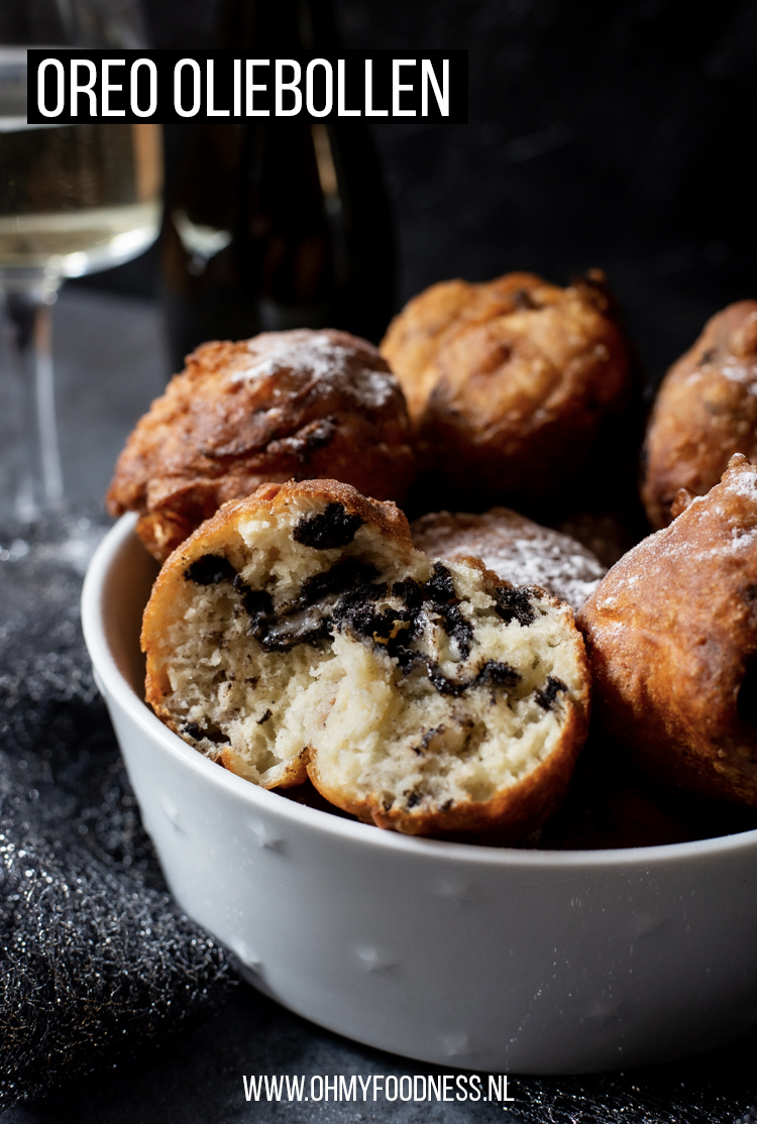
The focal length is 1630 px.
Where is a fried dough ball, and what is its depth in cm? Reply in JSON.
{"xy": [364, 666], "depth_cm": 30.0}
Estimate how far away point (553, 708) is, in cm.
29.2
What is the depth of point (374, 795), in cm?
28.8
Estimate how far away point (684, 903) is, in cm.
29.1
